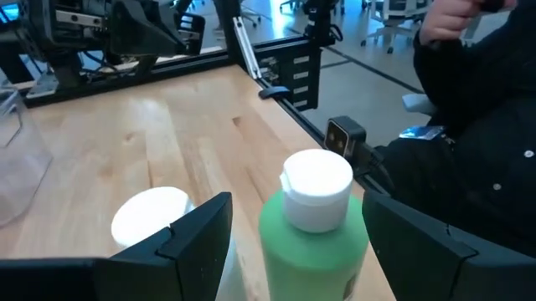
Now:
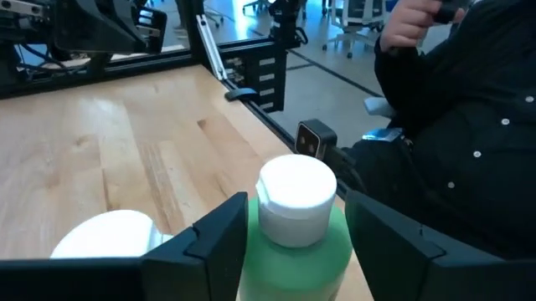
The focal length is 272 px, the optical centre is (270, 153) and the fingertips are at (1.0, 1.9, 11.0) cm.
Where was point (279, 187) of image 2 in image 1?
[300, 177]
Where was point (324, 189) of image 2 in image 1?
[339, 180]
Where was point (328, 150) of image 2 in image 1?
[357, 146]
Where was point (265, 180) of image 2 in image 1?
[288, 171]
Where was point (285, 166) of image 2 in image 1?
[306, 159]
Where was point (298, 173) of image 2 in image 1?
[317, 165]
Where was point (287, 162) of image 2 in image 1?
[308, 156]
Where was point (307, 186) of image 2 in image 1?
[325, 177]
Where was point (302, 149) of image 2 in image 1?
[331, 145]
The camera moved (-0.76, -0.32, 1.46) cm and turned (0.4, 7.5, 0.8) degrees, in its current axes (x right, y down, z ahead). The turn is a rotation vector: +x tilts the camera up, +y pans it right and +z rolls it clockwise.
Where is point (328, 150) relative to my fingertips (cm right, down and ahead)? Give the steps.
Same point in image 1: (357, 146)
Lens distortion: small
Corrected for the turn = (357, 146) rotated by (-0.4, -7.5, -0.8) degrees = (319, 147)
Parallax in x = 319 − 328 = -9 px, too small to triangulate
Depth ≈ 31.1 cm
Right of the camera = (x − centre x) × depth ÷ focal length = (328 − 270) × 31.1 ÷ 272 = 6.6 cm
Down from the camera = (y − centre y) × depth ÷ focal length = (150 − 153) × 31.1 ÷ 272 = -0.3 cm
Offset = (right, down, depth) − fingertips = (6.6, -0.3, 31.1) − (1.0, 1.9, 11.0) = (5.6, -2.2, 20.1) cm
Between the fingers? no
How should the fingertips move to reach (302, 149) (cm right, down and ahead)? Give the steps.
Same point in image 1: (331, 145)
Lens distortion: small
Corrected for the turn = (331, 145) rotated by (-0.4, -7.5, -0.8) degrees = (294, 146)
Parallax in x = 294 − 302 = -8 px, too small to triangulate
Depth ≈ 33.6 cm
Right of the camera = (x − centre x) × depth ÷ focal length = (302 − 270) × 33.6 ÷ 272 = 4.0 cm
Down from the camera = (y − centre y) × depth ÷ focal length = (149 − 153) × 33.6 ÷ 272 = -0.5 cm
Offset = (right, down, depth) − fingertips = (4.0, -0.5, 33.6) − (1.0, 1.9, 11.0) = (3.0, -2.4, 22.6) cm
Between the fingers? no
